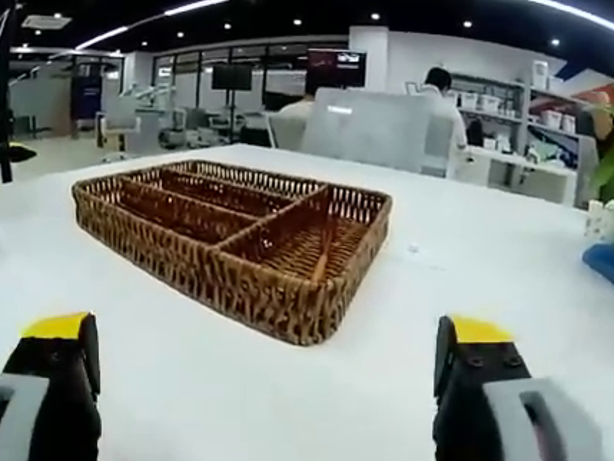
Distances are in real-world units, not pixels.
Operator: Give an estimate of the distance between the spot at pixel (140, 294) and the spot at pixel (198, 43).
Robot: 623.0 cm
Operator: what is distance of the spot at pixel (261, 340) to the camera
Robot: 20.7 cm
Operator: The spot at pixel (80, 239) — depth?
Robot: 28.0 cm
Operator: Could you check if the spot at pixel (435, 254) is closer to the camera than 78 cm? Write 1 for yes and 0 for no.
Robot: 1
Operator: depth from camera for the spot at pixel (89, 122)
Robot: 439.4 cm
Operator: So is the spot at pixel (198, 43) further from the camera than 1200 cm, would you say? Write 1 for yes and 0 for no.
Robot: 0
